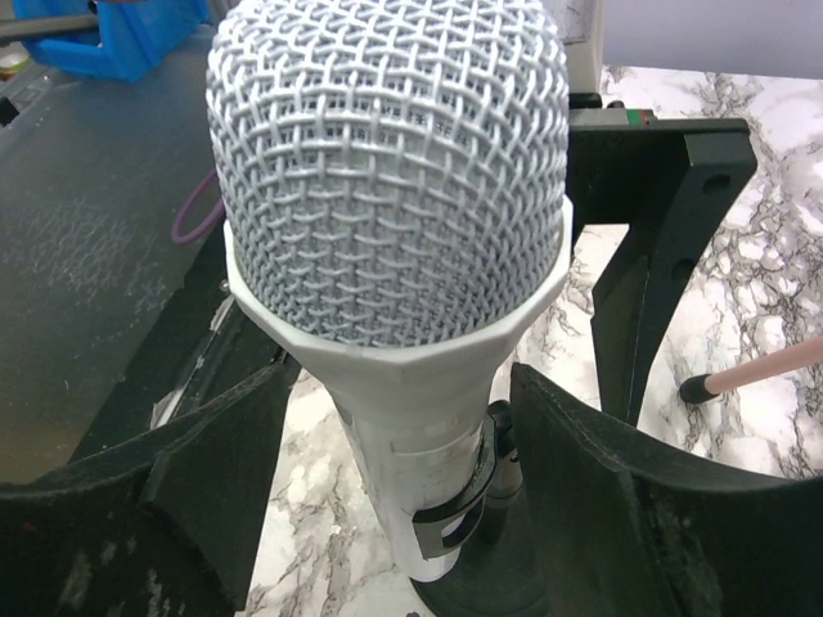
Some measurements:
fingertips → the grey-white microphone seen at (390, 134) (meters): 0.09
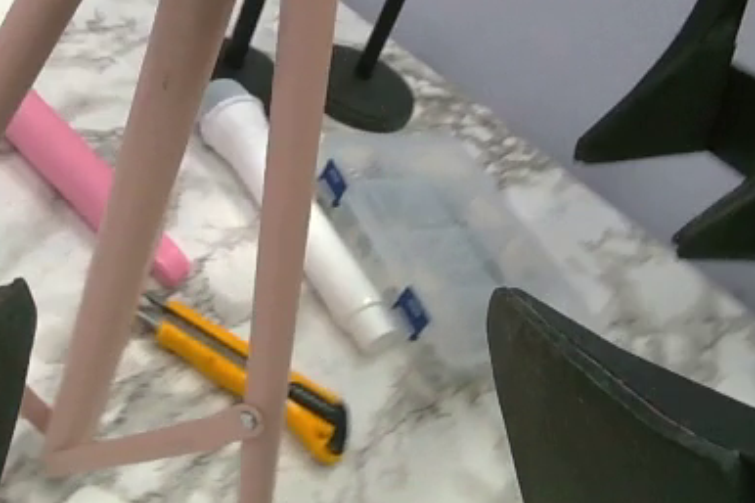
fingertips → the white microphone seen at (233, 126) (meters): 0.41
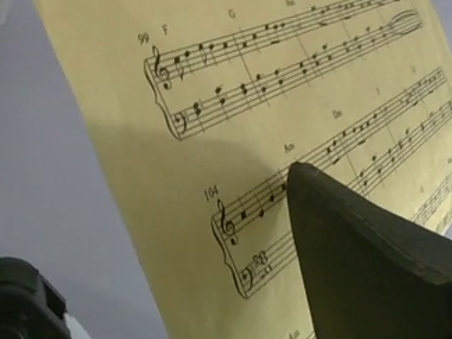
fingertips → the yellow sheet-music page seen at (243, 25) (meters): 0.05
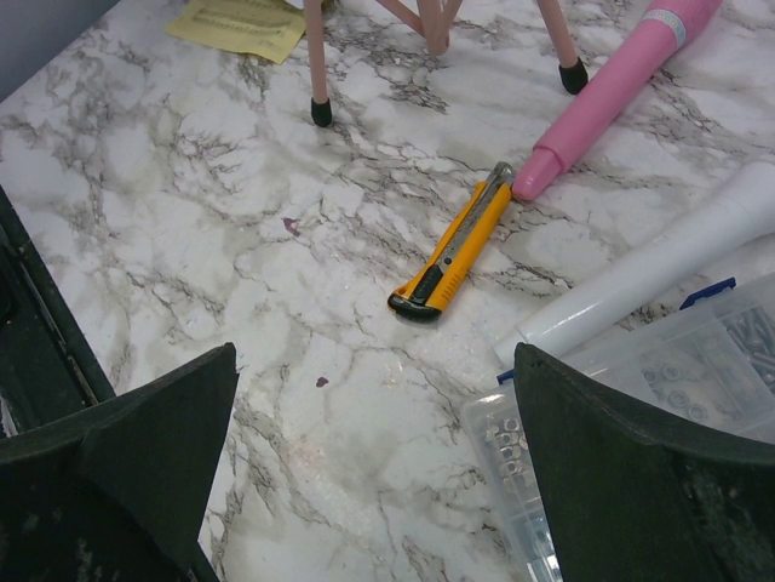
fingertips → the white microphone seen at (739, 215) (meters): 0.26
